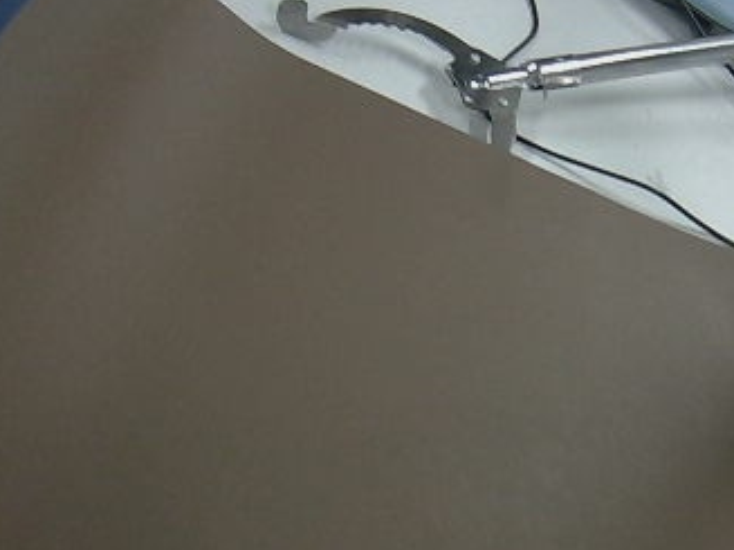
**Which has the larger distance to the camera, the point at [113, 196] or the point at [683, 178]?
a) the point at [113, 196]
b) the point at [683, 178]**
b

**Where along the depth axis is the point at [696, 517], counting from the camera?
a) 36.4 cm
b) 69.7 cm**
a

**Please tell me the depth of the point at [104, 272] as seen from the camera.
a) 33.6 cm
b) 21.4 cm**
a

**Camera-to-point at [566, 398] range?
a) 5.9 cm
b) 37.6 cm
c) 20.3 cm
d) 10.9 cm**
b

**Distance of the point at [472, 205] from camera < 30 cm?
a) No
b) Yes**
a

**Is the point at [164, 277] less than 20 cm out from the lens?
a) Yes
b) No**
b

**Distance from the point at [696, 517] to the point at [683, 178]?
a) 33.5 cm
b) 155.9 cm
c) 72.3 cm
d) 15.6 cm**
a

